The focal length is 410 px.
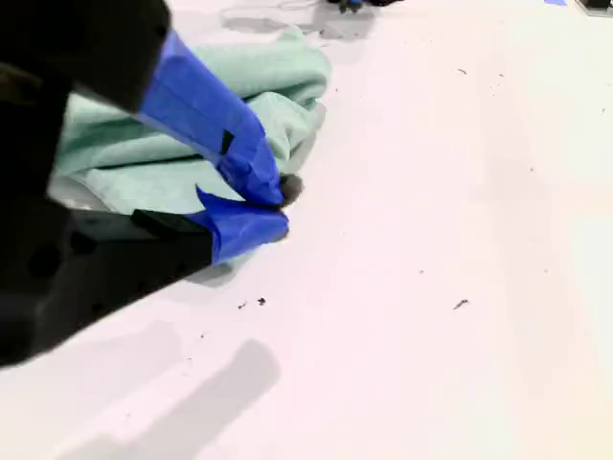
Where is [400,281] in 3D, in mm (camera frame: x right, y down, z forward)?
(31, 28, 177)

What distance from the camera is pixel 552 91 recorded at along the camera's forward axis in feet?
1.086

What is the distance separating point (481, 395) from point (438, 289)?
4.7cm

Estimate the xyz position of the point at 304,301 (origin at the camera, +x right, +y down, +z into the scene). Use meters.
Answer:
(-0.010, 0.036, 0.168)

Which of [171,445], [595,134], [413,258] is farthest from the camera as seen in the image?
[595,134]

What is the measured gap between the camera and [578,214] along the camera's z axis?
21.7 centimetres

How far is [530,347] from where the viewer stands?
0.512ft

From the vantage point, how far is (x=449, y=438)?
0.431ft

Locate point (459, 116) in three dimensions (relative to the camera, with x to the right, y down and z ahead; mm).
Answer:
(96, -85, 303)

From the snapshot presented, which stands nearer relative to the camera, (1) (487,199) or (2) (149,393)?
(2) (149,393)

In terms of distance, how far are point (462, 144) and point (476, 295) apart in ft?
0.445

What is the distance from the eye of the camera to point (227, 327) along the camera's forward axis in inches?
6.22

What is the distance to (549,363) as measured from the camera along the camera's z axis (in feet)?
0.497

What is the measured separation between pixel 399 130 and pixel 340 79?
10.1 cm

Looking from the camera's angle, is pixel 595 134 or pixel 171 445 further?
pixel 595 134

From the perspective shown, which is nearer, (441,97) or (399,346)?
(399,346)

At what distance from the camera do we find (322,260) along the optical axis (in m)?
0.183

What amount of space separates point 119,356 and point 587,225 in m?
0.218

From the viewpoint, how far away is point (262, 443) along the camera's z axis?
12.8 cm

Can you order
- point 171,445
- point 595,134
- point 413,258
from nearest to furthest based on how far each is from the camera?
point 171,445 → point 413,258 → point 595,134

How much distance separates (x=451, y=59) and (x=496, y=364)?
12.89 inches

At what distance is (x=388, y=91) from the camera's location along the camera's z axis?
33.5 centimetres

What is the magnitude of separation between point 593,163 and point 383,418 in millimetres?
215
